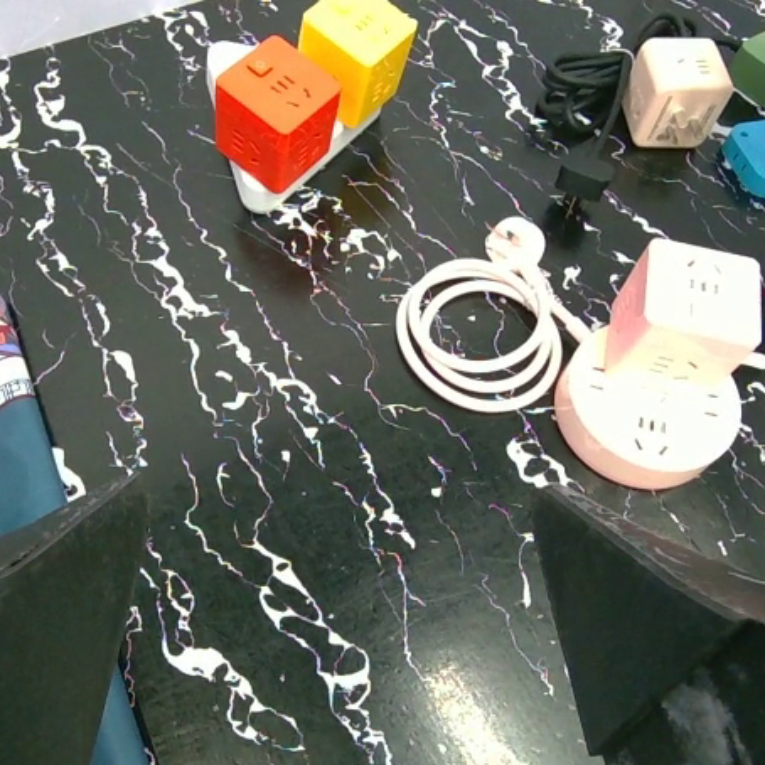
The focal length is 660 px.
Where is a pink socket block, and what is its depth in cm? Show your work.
Pixel: (684, 320)
Edge pixels: (613, 303), (760, 321)
Span in the image = sqrt((760 - 613)^2 + (321 - 303)^2) = 148 px
True span: about 7.6 cm
Depth = focal length * true span / span in the image = 660 * 7.6 / 148 = 33.9 cm
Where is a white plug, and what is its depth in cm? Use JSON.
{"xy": [678, 93], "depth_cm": 47.0}
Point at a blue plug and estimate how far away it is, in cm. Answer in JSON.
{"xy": [760, 150], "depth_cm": 49.3}
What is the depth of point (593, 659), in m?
0.116
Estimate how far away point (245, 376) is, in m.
0.413
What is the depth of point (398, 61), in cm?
45.8
